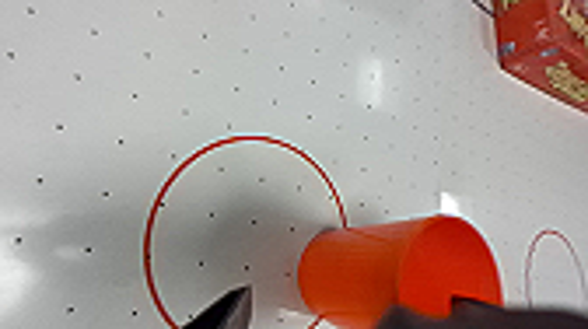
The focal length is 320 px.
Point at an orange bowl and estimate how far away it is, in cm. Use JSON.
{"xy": [397, 271], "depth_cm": 12.3}
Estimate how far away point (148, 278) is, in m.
0.151
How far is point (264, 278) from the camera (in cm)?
17.9
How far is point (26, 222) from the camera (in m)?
0.133
